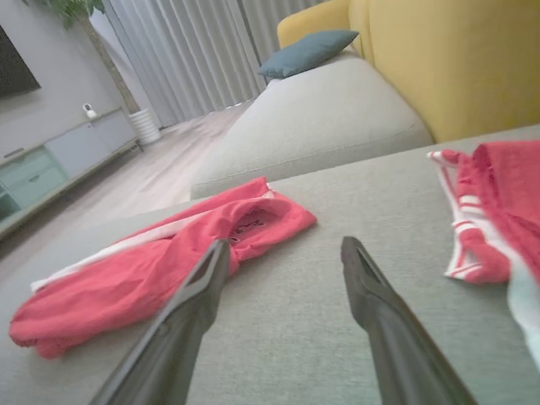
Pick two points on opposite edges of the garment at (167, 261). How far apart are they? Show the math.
Actual span ≈ 27.9 cm
Edge pixels: (12, 340), (290, 199)
Span in pixels = √((290 - 12)² + (340 - 199)²) = 312 px
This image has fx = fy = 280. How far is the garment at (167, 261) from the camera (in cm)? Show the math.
Depth = focal length × actual span / span in pixels = 280 × 27.9 / 312 = 25.0 cm
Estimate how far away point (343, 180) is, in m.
0.342
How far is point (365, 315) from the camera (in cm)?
8.1
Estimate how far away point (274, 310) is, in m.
0.207
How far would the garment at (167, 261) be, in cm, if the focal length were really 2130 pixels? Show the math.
Depth = focal length × actual span / span in pixels = 2130 × 27.9 / 312 = 190.5 cm
